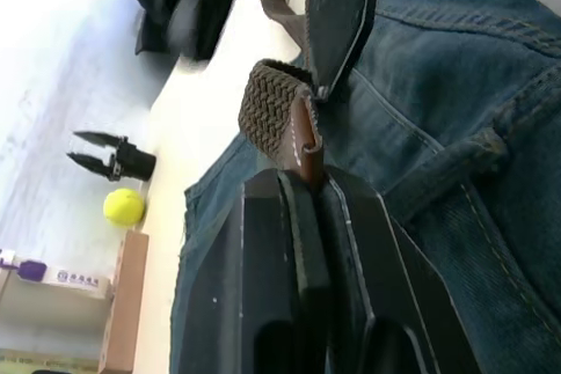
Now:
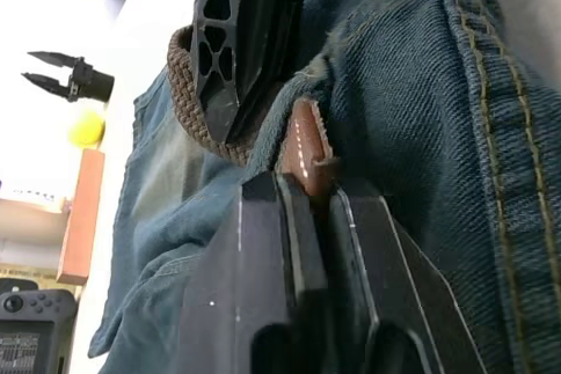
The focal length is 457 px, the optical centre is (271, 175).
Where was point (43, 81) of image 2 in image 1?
[87, 161]
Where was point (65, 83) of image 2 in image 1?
[107, 163]
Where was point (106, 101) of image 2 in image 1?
[146, 180]
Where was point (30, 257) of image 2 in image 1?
[69, 346]
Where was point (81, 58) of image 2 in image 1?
[125, 138]
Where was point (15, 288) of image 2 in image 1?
out of view
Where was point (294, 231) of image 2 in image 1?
on the gripper
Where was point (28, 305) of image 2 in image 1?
out of view
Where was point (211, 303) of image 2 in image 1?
on the gripper
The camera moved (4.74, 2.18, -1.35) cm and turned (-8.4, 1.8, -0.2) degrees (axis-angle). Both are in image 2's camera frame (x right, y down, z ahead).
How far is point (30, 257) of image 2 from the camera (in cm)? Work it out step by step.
Match in image 1: (69, 346)
Lens distortion: small
Corrected for the turn = (69, 346) rotated by (8.4, -1.8, 0.2) degrees = (60, 274)
Shift in x = 60 - 30 = 30 px
Pixels from centre = 60 - 271 = -211 px
Depth = (focal length * move right - pixels from centre * move ahead) / shift = (457 * 4.74 - (-211) * (-1.35)) / 30 = (2166.18 - 284.85) / 30 = 1881.33 / 30 = 62.7 cm
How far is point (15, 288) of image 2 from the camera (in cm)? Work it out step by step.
Match in image 1: out of view, so can't triangulate
Estimated depth: about 57.5 cm
